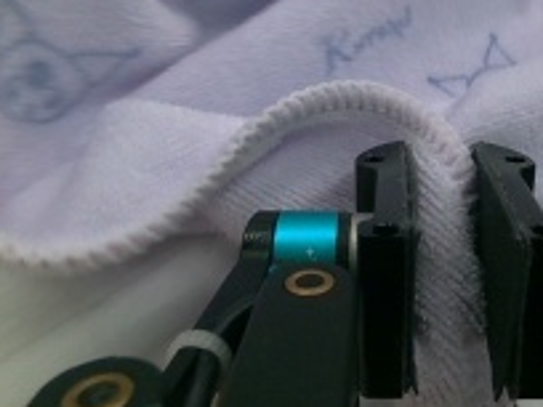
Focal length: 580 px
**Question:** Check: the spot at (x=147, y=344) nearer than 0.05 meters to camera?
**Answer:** No

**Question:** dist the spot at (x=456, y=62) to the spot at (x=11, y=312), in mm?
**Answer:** Approximately 112 millimeters

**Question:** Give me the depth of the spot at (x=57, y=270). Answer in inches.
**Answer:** Approximately 4.2 inches

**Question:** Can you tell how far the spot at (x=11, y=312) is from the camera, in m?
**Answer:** Approximately 0.117 meters

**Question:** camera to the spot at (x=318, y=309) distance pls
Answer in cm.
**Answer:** Approximately 6.6 centimeters

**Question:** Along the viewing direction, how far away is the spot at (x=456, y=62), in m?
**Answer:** Approximately 0.142 meters

